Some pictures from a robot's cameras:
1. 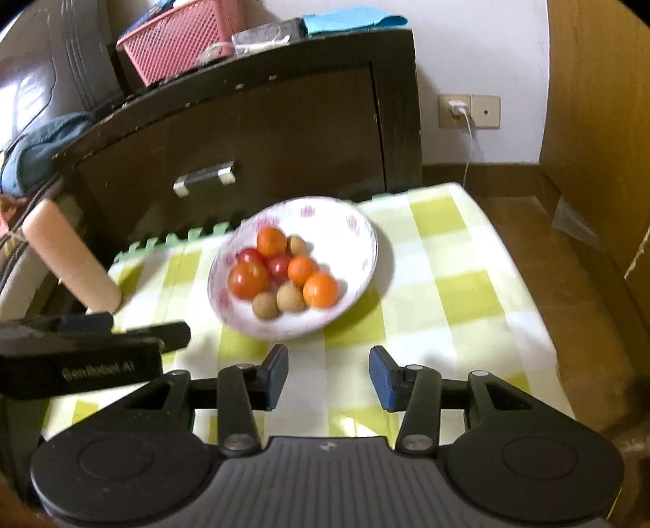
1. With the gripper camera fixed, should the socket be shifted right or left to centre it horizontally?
Left
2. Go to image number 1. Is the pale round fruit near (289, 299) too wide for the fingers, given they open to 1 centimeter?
Yep
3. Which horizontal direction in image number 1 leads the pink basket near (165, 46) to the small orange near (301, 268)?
Right
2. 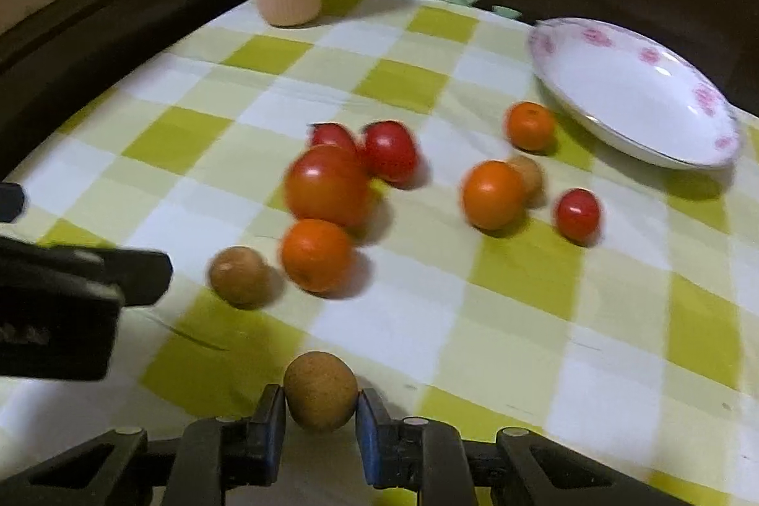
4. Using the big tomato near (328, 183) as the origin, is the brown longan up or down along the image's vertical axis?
Down
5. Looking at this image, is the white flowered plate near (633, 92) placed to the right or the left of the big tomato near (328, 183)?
Right
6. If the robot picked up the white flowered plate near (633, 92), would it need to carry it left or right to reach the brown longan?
Left
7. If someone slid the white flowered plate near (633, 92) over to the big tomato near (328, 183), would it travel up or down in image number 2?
Down
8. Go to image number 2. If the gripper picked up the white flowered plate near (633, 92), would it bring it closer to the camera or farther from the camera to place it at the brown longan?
Closer
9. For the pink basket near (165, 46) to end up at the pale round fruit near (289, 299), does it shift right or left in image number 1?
Right
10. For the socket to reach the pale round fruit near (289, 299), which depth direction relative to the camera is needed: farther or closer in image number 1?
Closer
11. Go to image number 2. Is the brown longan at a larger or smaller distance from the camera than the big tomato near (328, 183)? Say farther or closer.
Closer
